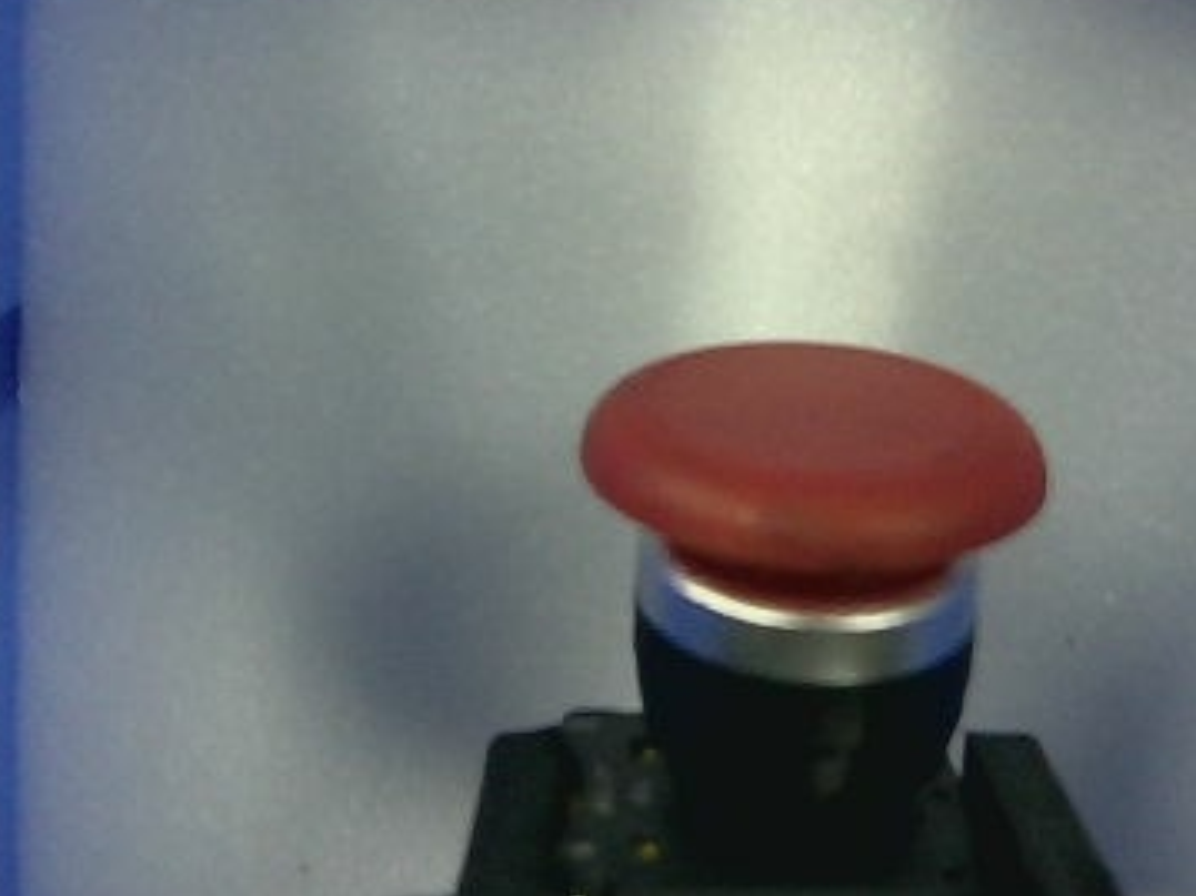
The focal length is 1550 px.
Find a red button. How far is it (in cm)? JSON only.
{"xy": [811, 471], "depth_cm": 12.9}
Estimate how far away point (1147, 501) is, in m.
0.18
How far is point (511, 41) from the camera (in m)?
0.17
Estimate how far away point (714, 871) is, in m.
0.13
